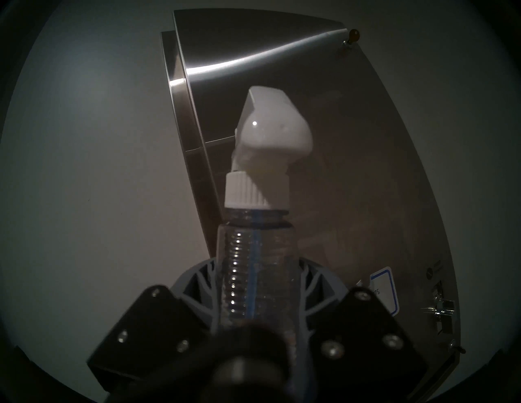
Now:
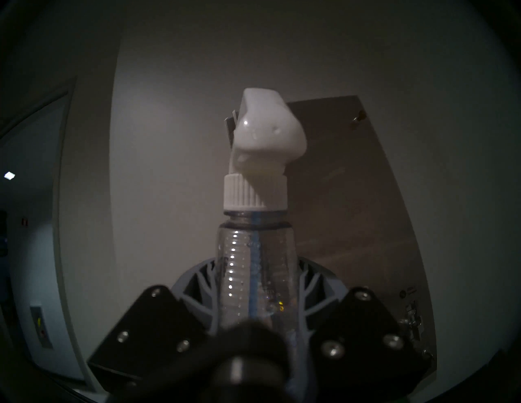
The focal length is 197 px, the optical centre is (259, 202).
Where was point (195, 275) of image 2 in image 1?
on the gripper
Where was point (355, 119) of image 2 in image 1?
[344, 42]
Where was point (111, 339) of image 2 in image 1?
on the gripper
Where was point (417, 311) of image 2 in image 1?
[444, 294]
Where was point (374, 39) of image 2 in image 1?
out of view
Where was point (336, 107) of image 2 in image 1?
[320, 26]
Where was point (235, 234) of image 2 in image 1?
moved
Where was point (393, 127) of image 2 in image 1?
[381, 71]
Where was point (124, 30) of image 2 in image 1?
out of view
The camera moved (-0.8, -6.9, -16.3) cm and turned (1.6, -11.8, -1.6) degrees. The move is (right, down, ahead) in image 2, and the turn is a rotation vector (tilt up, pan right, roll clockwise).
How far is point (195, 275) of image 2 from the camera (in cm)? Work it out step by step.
In image 1: it moves with the camera, so can't triangulate
Depth ≈ 9.9 cm
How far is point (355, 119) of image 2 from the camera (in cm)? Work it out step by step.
In image 1: (344, 42)
Lens distortion: too large to triangulate
Depth ≈ 42.0 cm
